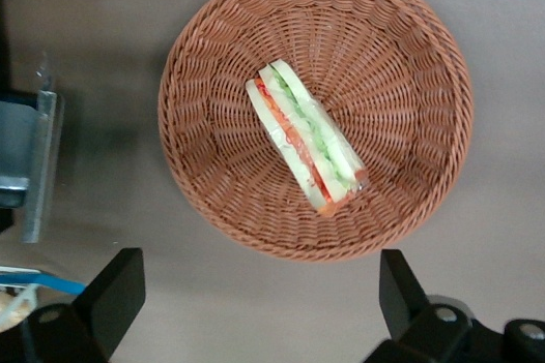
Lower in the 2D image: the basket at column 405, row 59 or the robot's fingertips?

the robot's fingertips

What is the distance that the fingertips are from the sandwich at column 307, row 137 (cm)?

18.3

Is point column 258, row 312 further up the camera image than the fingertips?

no

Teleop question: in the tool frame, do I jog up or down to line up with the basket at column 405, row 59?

up

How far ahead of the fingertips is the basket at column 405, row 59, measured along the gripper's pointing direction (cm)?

24.8

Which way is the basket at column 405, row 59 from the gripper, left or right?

right

